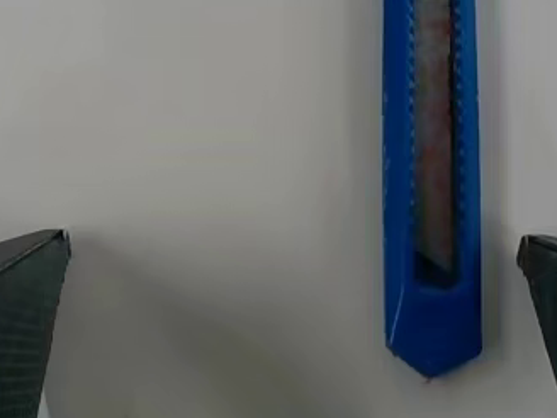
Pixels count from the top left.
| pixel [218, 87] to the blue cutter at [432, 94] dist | 0.033 m |
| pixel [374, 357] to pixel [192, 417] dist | 0.029 m |
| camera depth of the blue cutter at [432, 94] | 0.103 m |
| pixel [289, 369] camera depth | 0.101 m |
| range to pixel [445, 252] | 0.100 m |
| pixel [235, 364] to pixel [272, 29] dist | 0.053 m |
